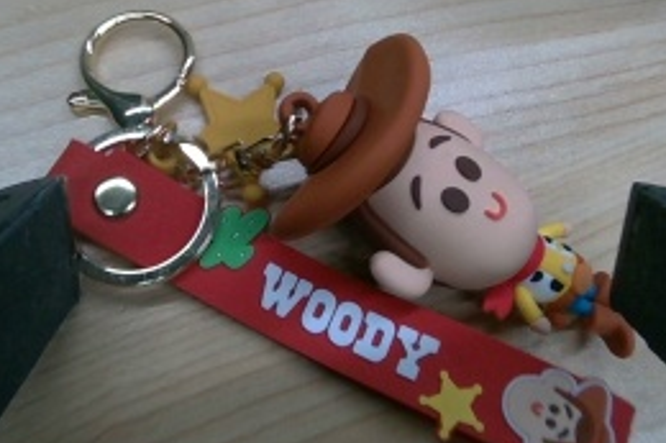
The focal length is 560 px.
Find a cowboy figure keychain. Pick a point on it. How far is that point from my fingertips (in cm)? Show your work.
Where the fingertips would meet: at (334, 203), depth: about 11.4 cm
Cowboy figure keychain: at (549, 416), depth: about 8.8 cm
Forward = object depth - fingertip depth = 8.8 - 11.4 = -2.6 cm
Right of the fingertips: about 3.2 cm
Down from the fingertips: about 3.2 cm
Total distance = sqrt(forward^2 + right^2 + down^2) = sqrt((-2.6)^2 + 3.2^2 + 3.2^2) = 5.2 cm
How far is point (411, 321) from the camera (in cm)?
9.6
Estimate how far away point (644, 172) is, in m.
0.126
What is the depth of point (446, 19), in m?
0.135
